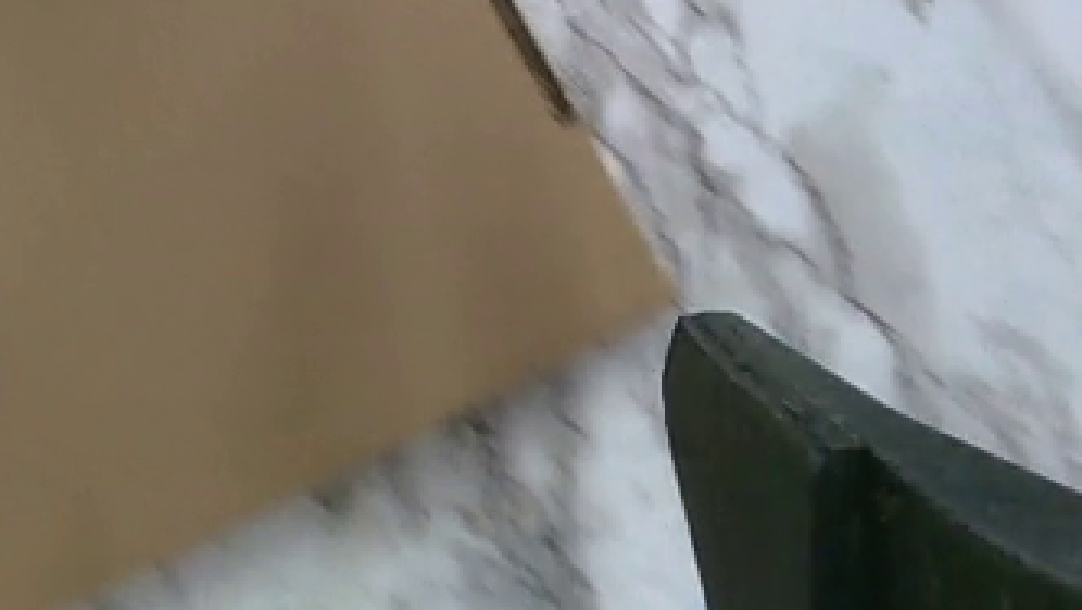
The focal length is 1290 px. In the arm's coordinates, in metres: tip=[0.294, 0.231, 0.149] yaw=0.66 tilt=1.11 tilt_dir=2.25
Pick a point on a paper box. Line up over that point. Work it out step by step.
Paper box: at (118, 174)
Where the gripper would land: (358, 392)
Gap right in the picture: about -0.048 m
Gap up in the picture: about 0.044 m
Picture right, in the arm's axes = (cos(yaw), sin(yaw)) = (cos(0.66), sin(0.66)) = (0.790, 0.613)
Picture up, in the arm's axes = (-sin(yaw), cos(yaw)) = (-0.613, 0.790)
Move = gap right * picture right + gap up * picture up = -0.048 * (0.790, 0.613) + 0.044 * (-0.613, 0.790) = (-0.065, 0.005) m
Target = tip + move = (0.294, 0.231) + (-0.065, 0.005) = (0.229, 0.236) m
Length of the move = sqrt((-0.065)^2 + 0.005^2) = 0.065 m
Lined up already (within 0.02 m)? 0.065 >= 0.02, so no
